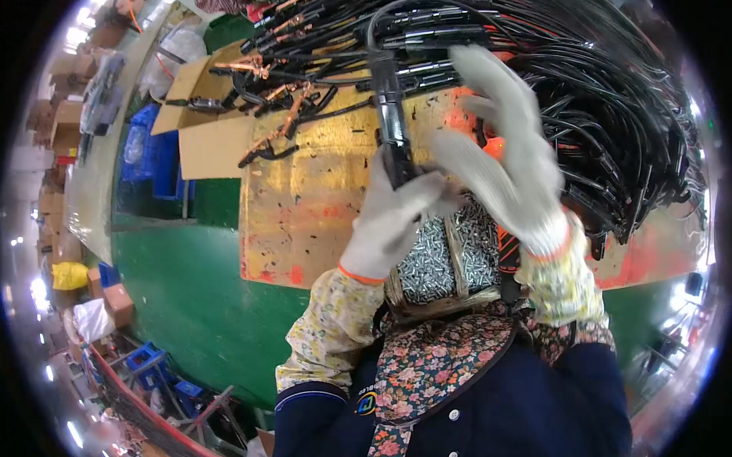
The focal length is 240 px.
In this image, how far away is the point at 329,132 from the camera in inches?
14.68

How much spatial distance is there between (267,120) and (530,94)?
0.410 meters

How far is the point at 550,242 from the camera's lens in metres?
0.154

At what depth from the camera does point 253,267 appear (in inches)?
16.00

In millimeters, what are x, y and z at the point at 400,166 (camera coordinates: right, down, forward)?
(36, -64, 239)

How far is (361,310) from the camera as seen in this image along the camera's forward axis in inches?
10.60

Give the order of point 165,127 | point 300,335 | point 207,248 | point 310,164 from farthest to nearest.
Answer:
point 207,248
point 165,127
point 310,164
point 300,335

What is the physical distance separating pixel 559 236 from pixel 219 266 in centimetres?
148.4

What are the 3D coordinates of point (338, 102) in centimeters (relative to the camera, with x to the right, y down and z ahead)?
(-4.8, -21.7, 36.8)

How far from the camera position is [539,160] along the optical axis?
0.133m

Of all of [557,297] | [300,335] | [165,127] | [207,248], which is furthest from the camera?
[207,248]

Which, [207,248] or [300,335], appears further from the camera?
[207,248]

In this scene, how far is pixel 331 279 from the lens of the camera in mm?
273

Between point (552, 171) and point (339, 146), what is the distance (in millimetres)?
312

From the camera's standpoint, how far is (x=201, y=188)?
1.216 m

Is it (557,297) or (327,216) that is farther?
(327,216)

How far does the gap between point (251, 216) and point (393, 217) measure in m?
0.287

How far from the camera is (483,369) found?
172mm

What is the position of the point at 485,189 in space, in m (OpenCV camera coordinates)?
(0.081, -0.027, 0.147)

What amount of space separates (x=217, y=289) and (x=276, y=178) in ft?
3.821

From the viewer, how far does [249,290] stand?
1208 millimetres

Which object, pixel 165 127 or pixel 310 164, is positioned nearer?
pixel 310 164

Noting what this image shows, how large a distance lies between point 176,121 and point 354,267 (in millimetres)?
754
